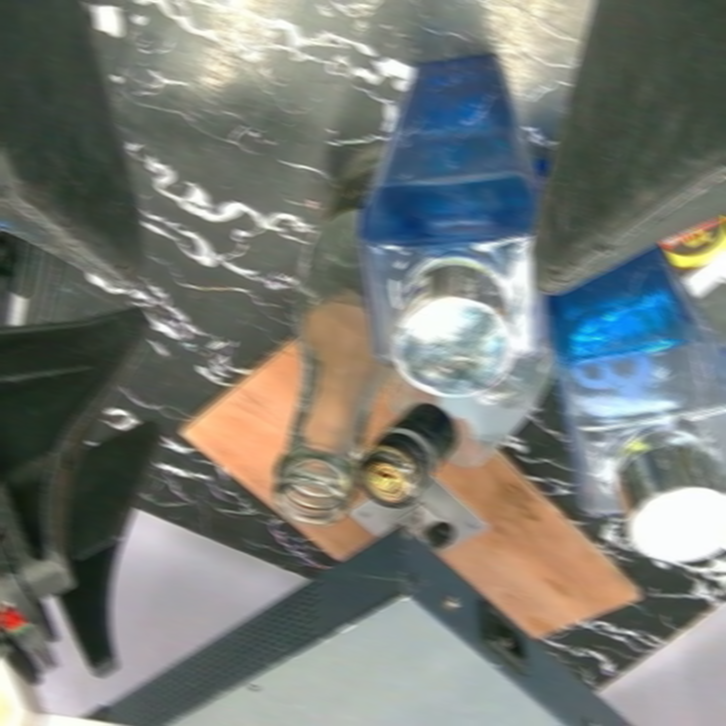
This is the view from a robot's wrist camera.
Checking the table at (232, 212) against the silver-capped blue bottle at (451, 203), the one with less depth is the silver-capped blue bottle.
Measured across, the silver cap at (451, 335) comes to 3.1cm.
